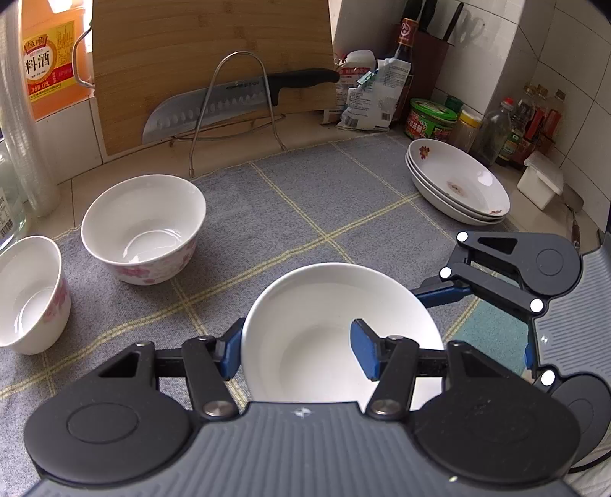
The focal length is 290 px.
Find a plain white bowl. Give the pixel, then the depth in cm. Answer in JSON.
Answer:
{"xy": [336, 333], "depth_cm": 16.4}

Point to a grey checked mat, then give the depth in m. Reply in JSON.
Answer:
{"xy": [344, 199], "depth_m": 0.340}

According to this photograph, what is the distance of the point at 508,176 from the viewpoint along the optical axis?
1.742 ft

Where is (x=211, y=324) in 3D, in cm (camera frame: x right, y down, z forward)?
(-7.1, 5.4, 21.0)

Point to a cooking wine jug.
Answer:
(54, 57)

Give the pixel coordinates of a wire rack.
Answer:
(237, 111)

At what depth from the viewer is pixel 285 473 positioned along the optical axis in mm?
37

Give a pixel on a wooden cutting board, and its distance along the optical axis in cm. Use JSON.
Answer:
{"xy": [214, 50], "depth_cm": 27.0}

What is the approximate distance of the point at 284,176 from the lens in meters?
0.35

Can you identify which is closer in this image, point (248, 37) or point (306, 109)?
point (248, 37)

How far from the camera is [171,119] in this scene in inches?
10.82

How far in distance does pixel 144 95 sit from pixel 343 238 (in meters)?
0.28

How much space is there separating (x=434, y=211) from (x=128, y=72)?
0.42m

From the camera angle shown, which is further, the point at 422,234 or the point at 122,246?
the point at 422,234

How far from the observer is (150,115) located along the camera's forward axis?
0.26 m

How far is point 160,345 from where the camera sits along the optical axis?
0.19 m

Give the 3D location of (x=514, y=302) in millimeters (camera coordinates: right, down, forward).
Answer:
(106, 23, 112)

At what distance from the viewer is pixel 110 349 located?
17.5 cm

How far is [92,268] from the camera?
8.49 inches

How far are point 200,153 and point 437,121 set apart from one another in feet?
1.41

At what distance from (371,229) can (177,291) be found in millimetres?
212

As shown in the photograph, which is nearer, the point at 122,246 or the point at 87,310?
the point at 87,310
